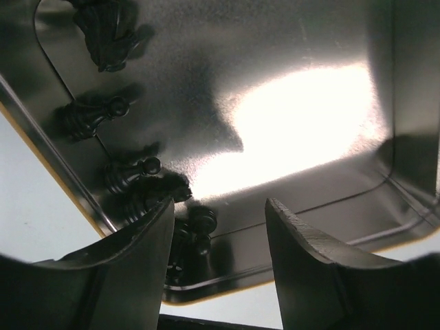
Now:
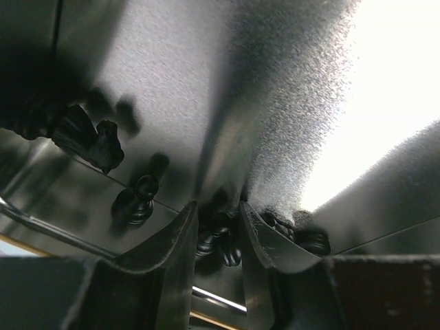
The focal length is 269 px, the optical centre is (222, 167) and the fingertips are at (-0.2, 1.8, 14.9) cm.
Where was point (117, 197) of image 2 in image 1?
[66, 105]
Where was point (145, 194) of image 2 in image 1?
[114, 111]
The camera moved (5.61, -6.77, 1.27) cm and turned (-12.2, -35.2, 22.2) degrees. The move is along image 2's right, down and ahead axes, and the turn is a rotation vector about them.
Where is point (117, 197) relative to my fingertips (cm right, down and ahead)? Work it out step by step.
Match in image 1: (66, 105)
Lens distortion: small
With the camera's turn undone = (66, 105) rotated by (12.2, 35.2, -22.2) degrees = (219, 84)
Parallax in y = 84 − 197 = -113 px
Pixels from centre = 84 − 167 = -83 px
Depth = (focal length × move down − pixels from centre × move ahead) / parallax = (269 × (-6.77) − (-83) × 1.27) / (-113) = (-1821.13 − (-105.41)) / (-113) = -1715.72 / (-113) = 15.2 cm
Right of the camera = (x − centre x) × depth / focal length = (117 − 222) × 15.2 / 269 = -5.9 cm
Down from the camera = (y − centre y) × depth / focal length = (197 − 167) × 15.2 / 269 = 1.7 cm
Offset = (right, down, depth) − fingertips = (-5.9, 1.7, 15.2) − (-0.2, 1.8, 14.9) = (-5.7, -0.1, 0.3) cm
Between the fingers? no
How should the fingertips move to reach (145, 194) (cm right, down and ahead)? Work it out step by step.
Match in image 1: (114, 111)
Lens distortion: small
With the camera's turn undone = (114, 111) rotated by (12.2, 35.2, -22.2) degrees = (257, 67)
Parallax in y = 67 − 194 = -127 px
Pixels from centre = 67 − 167 = -100 px
Depth = (focal length × move down − pixels from centre × move ahead) / parallax = (269 × (-6.77) − (-100) × 1.27) / (-127) = (-1821.13 − (-127)) / (-127) = -1694.13 / (-127) = 13.3 cm
Right of the camera = (x − centre x) × depth / focal length = (145 − 222) × 13.3 / 269 = -3.8 cm
Down from the camera = (y − centre y) × depth / focal length = (194 − 167) × 13.3 / 269 = 1.3 cm
Offset = (right, down, depth) − fingertips = (-3.8, 1.3, 13.3) − (-0.2, 1.8, 14.9) = (-3.6, -0.5, -1.6) cm
Between the fingers? maybe
